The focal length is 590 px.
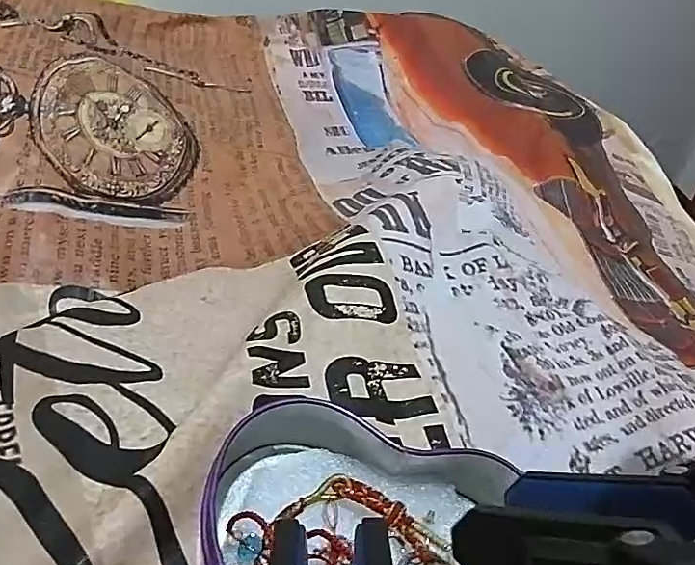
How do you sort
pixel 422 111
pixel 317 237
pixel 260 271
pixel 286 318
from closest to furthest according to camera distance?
pixel 286 318
pixel 260 271
pixel 317 237
pixel 422 111

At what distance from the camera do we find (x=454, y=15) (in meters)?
1.336

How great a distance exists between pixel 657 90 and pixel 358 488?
6.433 ft

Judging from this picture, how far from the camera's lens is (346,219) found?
392 mm

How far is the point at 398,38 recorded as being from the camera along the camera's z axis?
625 millimetres

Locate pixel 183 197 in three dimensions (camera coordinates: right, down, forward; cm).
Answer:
(-11.2, -6.1, 39.8)

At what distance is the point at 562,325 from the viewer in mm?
271

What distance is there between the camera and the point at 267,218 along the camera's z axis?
0.409m

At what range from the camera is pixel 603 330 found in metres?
0.264

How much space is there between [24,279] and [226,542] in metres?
0.229

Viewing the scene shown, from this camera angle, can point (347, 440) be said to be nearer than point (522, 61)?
Yes

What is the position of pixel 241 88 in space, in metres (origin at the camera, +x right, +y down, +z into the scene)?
(-0.094, -0.180, 0.518)

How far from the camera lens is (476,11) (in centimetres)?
134.3

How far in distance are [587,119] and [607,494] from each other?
54.1 centimetres

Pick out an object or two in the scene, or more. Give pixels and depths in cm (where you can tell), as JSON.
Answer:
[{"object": "bedspread", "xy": [67, 309]}, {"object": "purple heart-shaped tin", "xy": [241, 463], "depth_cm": 16.0}]

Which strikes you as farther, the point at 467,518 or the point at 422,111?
the point at 422,111

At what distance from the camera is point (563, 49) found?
1.488 metres

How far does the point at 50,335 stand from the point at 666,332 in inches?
12.91
